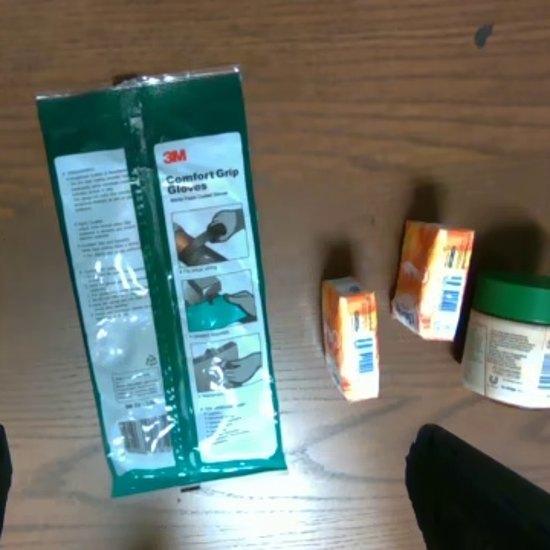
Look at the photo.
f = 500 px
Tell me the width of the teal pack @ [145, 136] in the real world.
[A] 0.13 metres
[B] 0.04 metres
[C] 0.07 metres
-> A
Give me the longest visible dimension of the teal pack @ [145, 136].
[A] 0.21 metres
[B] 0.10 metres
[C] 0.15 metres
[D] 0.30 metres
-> D
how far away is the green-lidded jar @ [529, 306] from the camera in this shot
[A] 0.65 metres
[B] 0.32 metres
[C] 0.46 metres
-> B
